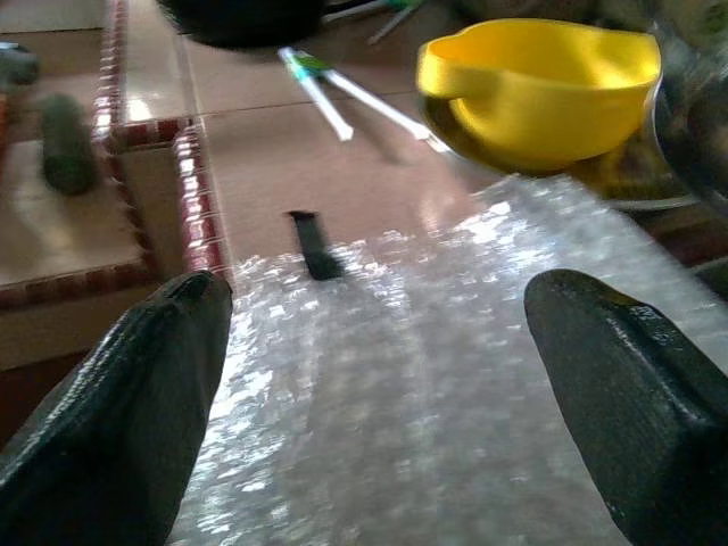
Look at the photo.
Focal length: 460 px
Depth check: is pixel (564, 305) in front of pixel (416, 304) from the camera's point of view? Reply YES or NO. YES
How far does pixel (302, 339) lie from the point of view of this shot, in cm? 14.8
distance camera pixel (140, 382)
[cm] 6.2
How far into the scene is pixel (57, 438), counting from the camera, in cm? 5.4
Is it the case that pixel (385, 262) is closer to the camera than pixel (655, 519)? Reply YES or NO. NO
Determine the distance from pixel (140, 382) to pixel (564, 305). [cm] 7.1
